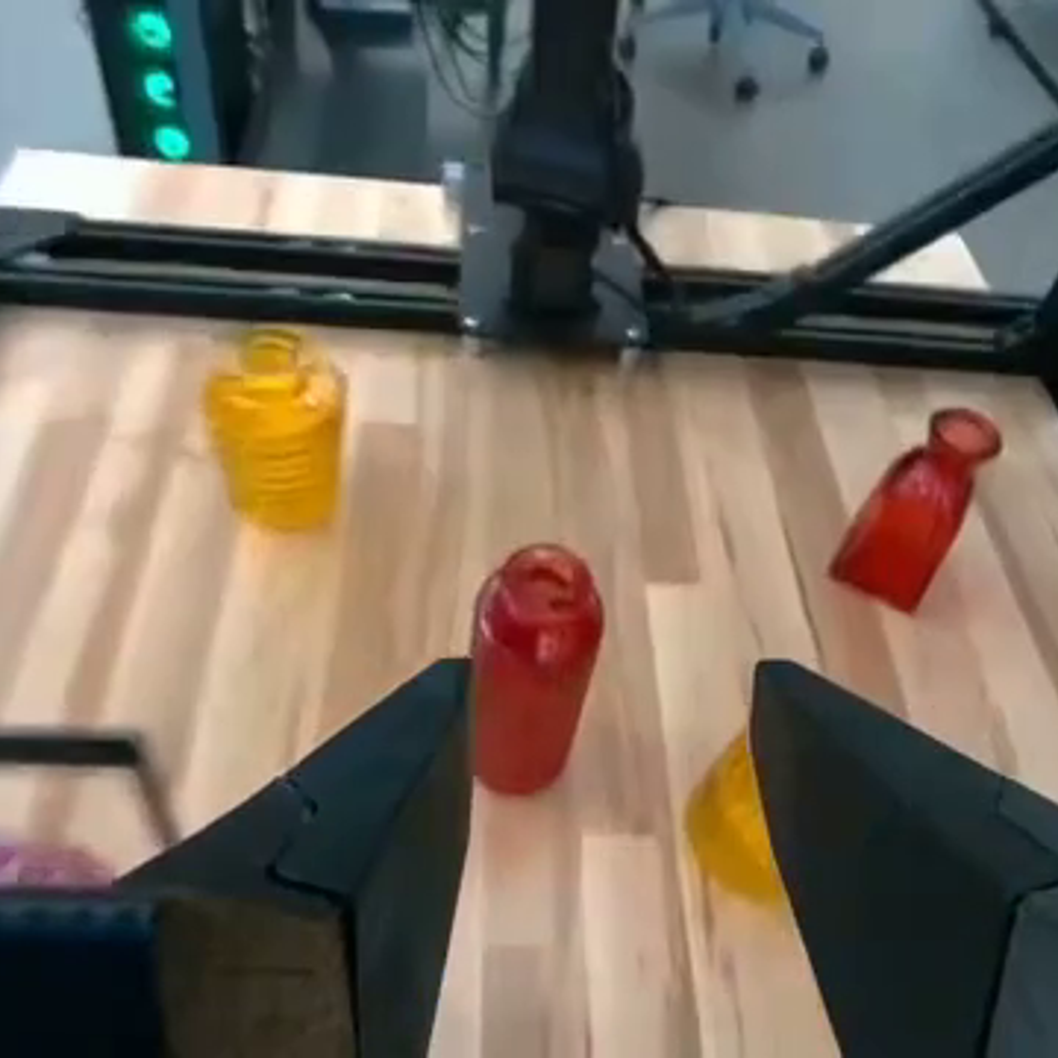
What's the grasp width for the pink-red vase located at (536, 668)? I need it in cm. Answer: 4.6 centimeters or so.
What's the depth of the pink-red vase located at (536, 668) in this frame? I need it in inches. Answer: It's roughly 14.1 inches from the lens.
